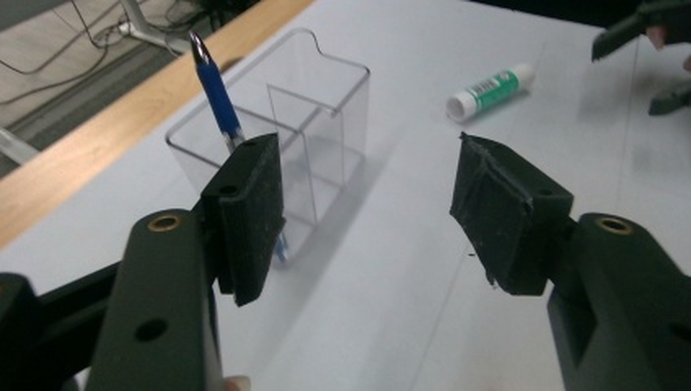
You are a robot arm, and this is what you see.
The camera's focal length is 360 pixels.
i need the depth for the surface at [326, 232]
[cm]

Roughly 26.4 cm.

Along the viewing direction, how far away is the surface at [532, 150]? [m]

Depth: 0.311 m.

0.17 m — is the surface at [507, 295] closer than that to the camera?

No

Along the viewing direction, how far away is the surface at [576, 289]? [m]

0.075 m, roughly.

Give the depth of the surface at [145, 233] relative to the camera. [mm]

73 mm or so.

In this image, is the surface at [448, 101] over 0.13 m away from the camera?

Yes

